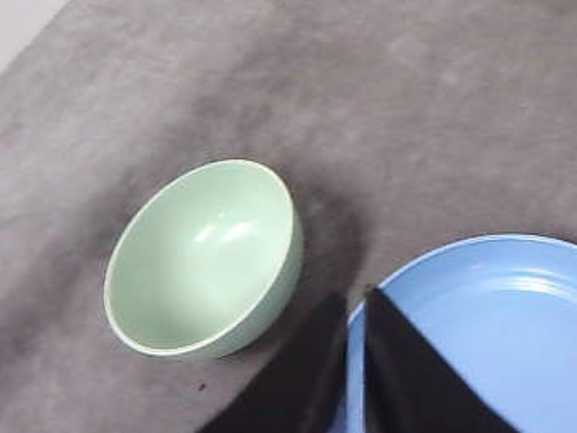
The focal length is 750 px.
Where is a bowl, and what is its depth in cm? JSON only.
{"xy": [207, 262], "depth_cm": 53.1}
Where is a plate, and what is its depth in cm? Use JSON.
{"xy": [567, 346], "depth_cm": 39.7}
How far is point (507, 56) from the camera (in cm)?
53.7
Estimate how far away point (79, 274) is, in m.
0.585
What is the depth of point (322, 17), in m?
0.653
